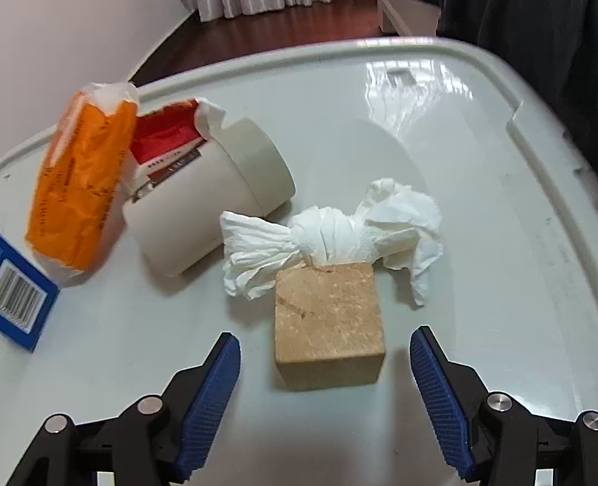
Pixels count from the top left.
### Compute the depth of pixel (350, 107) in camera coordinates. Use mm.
228 mm

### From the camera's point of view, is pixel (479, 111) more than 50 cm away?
Nope

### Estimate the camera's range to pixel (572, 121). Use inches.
6.7 in

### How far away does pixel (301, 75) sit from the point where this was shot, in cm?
26.8 cm

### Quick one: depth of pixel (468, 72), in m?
0.239 m

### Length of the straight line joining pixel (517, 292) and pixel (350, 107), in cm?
16.5 cm

